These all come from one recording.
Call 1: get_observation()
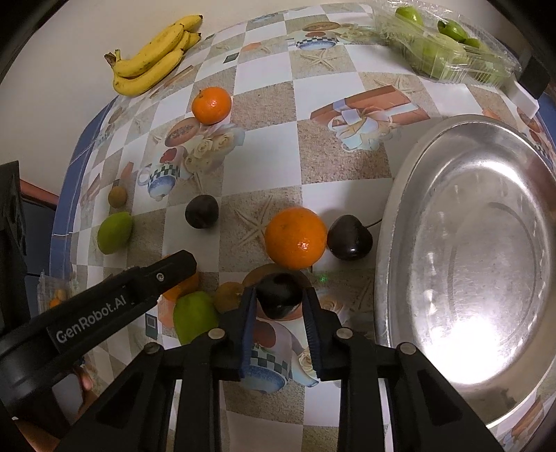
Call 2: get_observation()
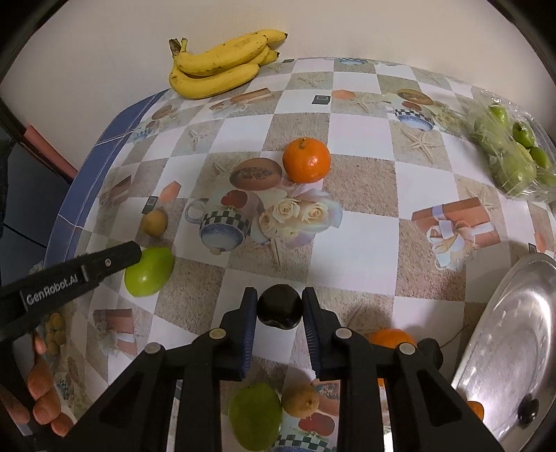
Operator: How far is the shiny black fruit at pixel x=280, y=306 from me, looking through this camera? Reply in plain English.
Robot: 113 mm, roughly.
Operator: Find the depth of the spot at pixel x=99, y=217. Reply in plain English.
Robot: It's roughly 252 mm from the lens.
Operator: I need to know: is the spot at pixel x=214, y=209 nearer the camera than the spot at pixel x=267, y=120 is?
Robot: yes
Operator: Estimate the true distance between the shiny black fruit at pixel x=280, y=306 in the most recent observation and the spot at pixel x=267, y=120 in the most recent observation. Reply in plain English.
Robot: Looks like 210 mm.
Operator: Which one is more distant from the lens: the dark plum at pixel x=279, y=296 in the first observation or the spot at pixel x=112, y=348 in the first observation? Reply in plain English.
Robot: The spot at pixel x=112, y=348 in the first observation, I'd say.
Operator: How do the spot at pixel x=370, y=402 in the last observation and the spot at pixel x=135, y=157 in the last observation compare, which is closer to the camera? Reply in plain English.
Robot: The spot at pixel x=370, y=402 in the last observation, I think.
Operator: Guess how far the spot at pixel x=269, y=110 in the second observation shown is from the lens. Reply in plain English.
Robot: 232 mm.
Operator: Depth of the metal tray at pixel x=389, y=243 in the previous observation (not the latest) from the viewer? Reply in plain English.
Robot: Depth: 96 mm.
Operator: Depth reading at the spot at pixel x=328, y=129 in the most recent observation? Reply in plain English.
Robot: Approximately 198 mm.
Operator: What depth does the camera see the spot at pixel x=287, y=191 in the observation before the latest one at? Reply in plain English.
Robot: I'd say 153 mm.
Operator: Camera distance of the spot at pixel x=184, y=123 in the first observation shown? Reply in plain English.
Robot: 208 mm from the camera.
